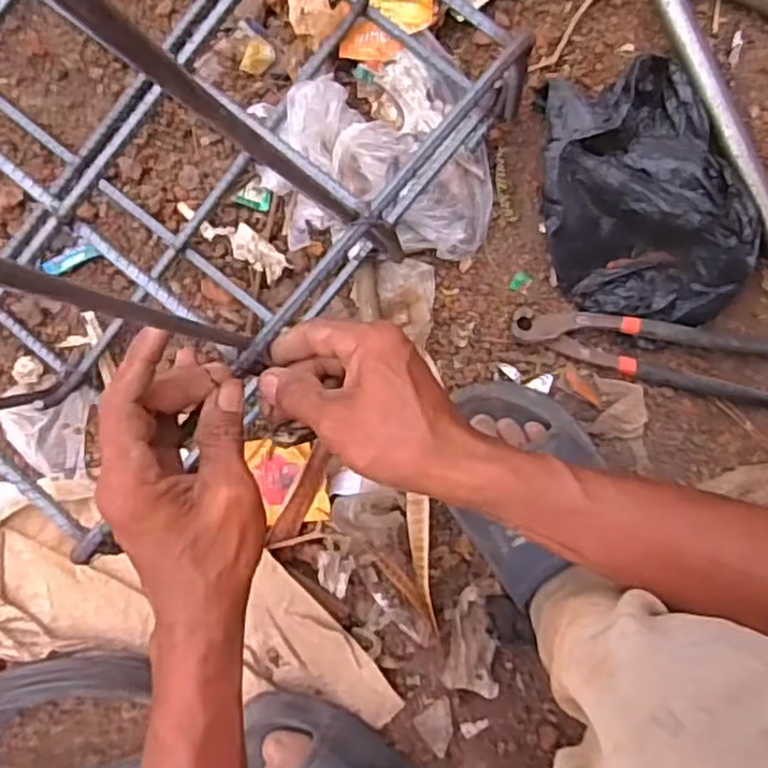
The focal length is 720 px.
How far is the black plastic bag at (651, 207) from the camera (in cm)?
55.2
